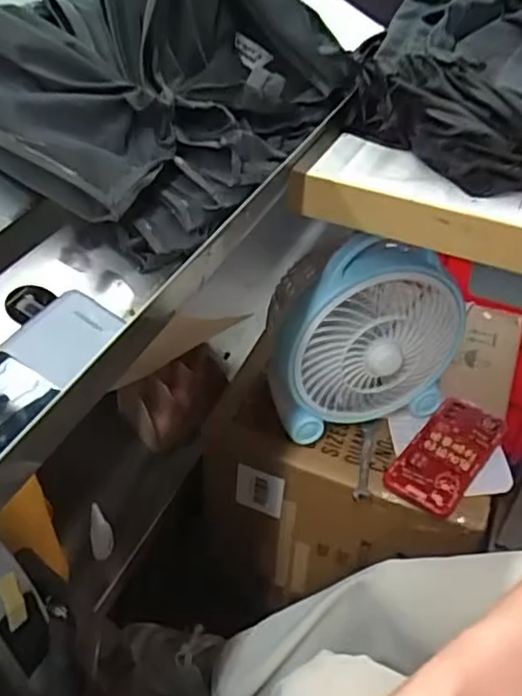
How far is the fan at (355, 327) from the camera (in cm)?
71.1
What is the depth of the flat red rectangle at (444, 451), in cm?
73.0
